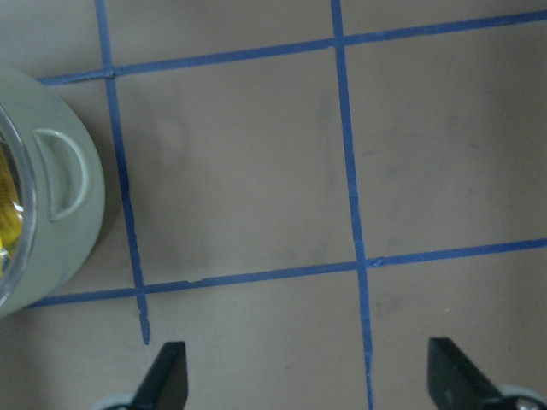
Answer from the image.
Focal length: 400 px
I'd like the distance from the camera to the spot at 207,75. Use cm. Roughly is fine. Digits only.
41
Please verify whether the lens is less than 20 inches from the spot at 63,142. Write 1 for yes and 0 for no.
1
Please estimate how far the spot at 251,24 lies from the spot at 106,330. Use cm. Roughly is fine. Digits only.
36
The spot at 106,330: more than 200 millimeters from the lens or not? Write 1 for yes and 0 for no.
1
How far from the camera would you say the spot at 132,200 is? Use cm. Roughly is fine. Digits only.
42
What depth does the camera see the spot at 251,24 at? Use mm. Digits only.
401
